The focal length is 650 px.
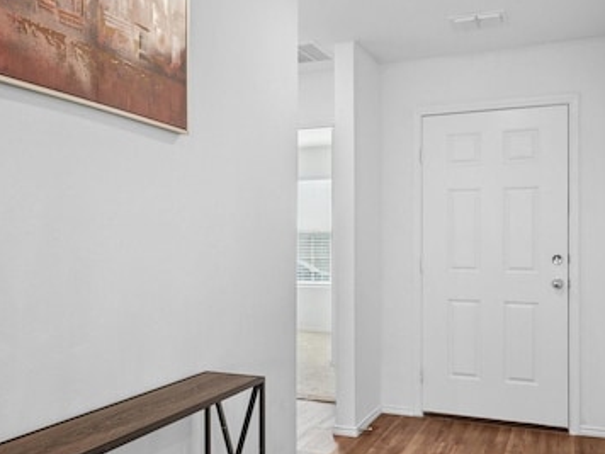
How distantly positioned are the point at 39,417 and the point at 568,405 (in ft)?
11.4

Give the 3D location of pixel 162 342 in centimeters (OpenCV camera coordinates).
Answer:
(-45, 37, 205)

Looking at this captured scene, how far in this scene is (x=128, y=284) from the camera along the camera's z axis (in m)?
1.90

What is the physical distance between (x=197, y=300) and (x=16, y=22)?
42.4 inches

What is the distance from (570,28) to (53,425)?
141 inches

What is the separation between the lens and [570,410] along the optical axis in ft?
13.3

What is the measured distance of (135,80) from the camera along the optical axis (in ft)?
6.30

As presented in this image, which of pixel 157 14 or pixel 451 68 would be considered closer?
pixel 157 14

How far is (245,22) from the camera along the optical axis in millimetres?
2621

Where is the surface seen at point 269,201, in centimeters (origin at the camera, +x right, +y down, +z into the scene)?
(-14, -11, 277)

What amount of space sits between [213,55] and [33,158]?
996 mm

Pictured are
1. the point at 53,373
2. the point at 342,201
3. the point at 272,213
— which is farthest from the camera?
the point at 342,201

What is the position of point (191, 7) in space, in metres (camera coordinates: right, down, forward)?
(-0.38, -0.75, 2.26)

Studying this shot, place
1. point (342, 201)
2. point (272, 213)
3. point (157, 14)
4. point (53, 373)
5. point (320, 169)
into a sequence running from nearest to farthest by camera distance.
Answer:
point (53, 373) < point (157, 14) < point (272, 213) < point (342, 201) < point (320, 169)

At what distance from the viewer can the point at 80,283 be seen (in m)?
1.71

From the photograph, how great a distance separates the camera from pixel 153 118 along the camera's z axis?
200 centimetres

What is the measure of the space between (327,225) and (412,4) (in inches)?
183

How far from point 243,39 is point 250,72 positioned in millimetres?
125

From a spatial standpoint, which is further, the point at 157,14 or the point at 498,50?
the point at 498,50

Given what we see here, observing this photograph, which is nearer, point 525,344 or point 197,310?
point 197,310

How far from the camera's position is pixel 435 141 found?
4.44 meters

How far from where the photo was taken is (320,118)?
480cm

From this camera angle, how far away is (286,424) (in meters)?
2.86
